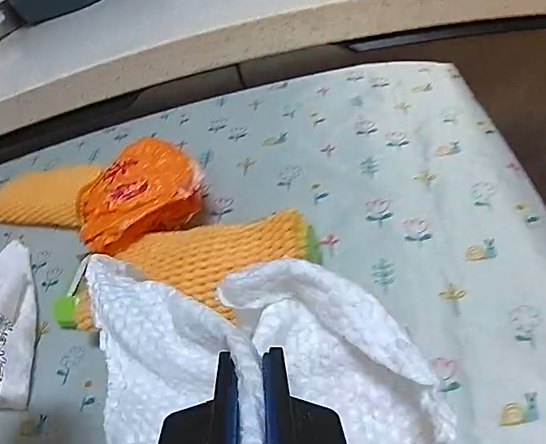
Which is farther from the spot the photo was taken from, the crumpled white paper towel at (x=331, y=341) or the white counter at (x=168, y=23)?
white counter
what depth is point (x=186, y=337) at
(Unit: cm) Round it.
14
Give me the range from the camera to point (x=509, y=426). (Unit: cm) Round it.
19
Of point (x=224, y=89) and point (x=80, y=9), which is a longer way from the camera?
point (x=80, y=9)
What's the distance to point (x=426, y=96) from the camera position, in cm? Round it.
40
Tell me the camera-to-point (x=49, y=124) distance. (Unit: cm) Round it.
52
